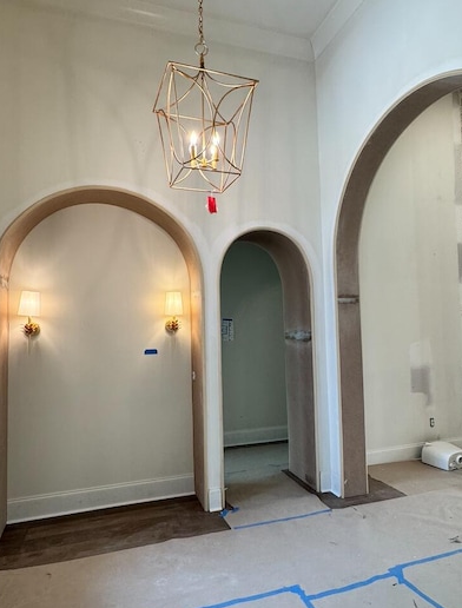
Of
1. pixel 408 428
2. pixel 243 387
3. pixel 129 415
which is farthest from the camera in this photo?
pixel 243 387

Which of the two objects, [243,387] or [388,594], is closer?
[388,594]

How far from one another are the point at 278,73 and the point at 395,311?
112 inches

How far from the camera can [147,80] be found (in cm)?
362

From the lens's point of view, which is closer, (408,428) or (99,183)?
(99,183)

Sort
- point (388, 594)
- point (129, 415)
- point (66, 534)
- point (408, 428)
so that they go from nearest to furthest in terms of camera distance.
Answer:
point (388, 594) → point (66, 534) → point (129, 415) → point (408, 428)

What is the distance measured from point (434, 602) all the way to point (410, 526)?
88 cm

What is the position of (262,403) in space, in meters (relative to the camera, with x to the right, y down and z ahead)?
(0.44, 1.43, 5.82)

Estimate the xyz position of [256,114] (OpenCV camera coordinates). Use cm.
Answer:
(24, -183, 394)

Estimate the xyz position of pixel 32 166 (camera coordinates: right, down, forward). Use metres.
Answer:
(-1.60, -1.11, 3.27)

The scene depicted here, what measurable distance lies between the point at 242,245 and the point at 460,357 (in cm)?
316

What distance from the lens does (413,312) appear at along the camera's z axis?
188 inches

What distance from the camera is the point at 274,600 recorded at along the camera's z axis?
2345mm

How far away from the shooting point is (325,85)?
4.03 meters

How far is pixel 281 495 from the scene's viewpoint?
3.83 meters

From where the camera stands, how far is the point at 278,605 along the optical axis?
7.56 feet

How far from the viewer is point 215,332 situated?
358 centimetres

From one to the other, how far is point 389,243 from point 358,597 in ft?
11.7

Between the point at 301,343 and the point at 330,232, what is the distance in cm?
114

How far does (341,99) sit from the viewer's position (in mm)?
3795

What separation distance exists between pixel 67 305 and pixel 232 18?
3042 mm

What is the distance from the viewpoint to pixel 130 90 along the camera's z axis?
3565 mm

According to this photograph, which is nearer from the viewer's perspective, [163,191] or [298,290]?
[163,191]
